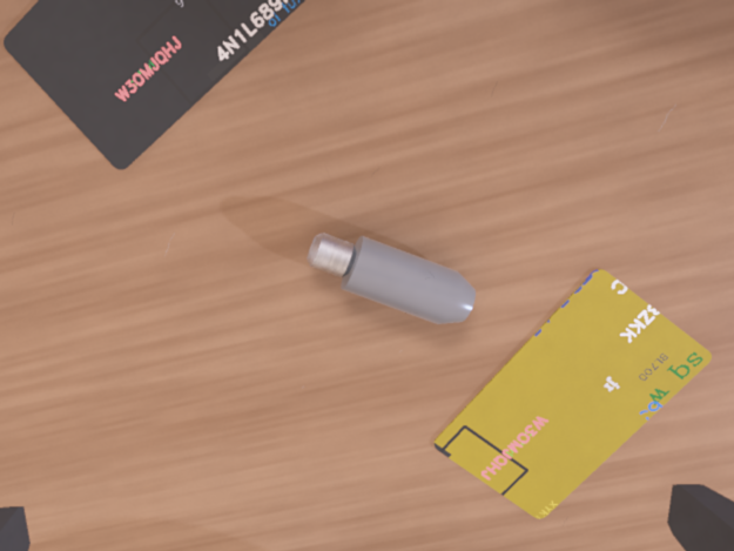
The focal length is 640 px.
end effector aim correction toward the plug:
Right by 24 millimeters and up by 14 millimeters.
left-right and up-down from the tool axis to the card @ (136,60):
Left by 57 millimeters and up by 79 millimeters.
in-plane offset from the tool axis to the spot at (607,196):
Right by 94 millimeters and up by 37 millimeters.
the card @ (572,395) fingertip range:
151 millimeters.
